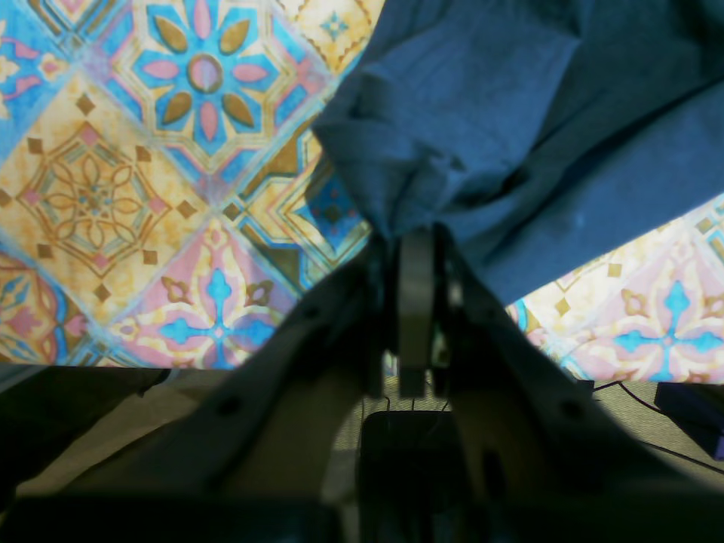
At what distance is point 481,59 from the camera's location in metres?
0.175

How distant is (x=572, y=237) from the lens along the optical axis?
0.178 metres

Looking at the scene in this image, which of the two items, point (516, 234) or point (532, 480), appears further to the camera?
point (516, 234)

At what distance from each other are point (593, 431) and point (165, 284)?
0.729ft

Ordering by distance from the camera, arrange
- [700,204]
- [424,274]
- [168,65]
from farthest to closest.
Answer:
[168,65], [700,204], [424,274]

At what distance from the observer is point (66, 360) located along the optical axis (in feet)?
0.803

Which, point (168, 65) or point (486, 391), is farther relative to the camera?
point (168, 65)

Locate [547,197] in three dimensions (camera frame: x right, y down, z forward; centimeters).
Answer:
(8.6, -3.4, 18.2)

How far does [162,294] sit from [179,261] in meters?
0.021

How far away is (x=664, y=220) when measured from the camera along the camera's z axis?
0.181 metres

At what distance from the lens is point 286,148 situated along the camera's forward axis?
0.685ft

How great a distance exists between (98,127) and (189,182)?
0.051 metres

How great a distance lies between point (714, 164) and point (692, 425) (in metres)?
0.428

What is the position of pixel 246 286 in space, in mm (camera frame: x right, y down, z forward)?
(-60, 8, 225)

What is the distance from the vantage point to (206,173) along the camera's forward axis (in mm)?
216

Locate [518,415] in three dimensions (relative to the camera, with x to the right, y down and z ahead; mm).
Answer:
(25, 23, 63)

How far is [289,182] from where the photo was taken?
0.212 metres

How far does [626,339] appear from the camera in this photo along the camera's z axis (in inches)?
8.21

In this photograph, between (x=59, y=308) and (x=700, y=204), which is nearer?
(x=700, y=204)

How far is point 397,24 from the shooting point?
0.189m

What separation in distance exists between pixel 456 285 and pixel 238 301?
162 mm

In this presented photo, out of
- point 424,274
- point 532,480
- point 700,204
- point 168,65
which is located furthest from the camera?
point 168,65

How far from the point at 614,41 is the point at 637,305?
13.1 centimetres
